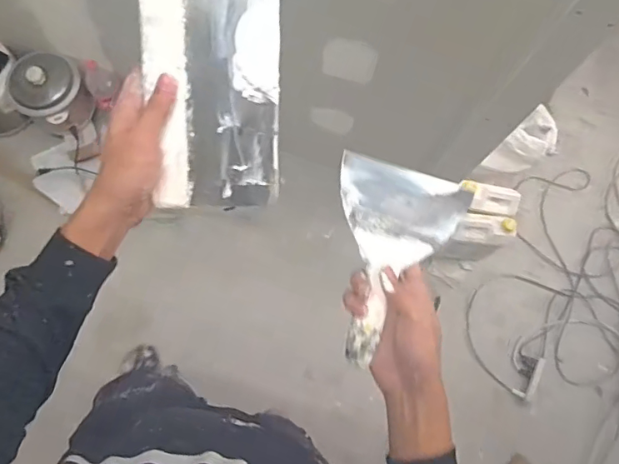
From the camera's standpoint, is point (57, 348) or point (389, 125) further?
point (389, 125)

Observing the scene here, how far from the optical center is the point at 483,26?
965mm

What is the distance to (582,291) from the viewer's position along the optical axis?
1.689 m

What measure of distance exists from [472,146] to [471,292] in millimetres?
629

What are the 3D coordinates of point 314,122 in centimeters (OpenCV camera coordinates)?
(1.5, -34.1, 154.4)

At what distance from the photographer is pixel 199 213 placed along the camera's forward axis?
159.3 centimetres

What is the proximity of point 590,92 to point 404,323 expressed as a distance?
5.754 feet

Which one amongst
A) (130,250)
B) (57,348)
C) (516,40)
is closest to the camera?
(57,348)

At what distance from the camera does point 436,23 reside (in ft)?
3.344

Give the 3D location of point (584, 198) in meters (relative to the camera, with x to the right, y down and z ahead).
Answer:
(0.964, -0.120, 1.788)

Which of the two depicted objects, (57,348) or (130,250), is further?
(130,250)

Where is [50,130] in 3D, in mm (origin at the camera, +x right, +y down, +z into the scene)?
(-863, -341, 1650)

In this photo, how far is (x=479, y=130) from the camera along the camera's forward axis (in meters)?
1.177

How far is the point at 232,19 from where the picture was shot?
0.438 metres

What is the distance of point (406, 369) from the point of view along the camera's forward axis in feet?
1.645

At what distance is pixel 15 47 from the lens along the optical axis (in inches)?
58.74

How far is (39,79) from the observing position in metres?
1.451

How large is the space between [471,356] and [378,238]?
1.212m

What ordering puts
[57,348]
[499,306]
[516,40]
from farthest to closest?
[499,306] → [516,40] → [57,348]

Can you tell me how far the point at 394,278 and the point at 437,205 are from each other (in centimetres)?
9.5

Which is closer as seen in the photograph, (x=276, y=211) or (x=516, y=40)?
(x=516, y=40)

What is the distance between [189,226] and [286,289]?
14.69 inches

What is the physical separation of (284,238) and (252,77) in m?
1.238
